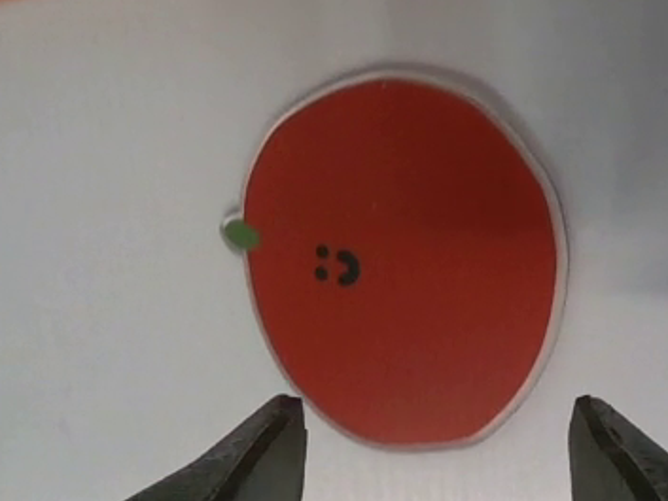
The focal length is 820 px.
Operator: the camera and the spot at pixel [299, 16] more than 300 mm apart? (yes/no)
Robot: No.
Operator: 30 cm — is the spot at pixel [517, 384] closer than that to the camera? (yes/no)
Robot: Yes.
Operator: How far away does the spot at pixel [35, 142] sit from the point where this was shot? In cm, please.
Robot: 23.1
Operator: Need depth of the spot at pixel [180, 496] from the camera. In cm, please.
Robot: 9.8
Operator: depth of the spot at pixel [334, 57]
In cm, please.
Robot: 18.9
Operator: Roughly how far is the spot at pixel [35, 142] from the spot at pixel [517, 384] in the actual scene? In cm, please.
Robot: 14.2
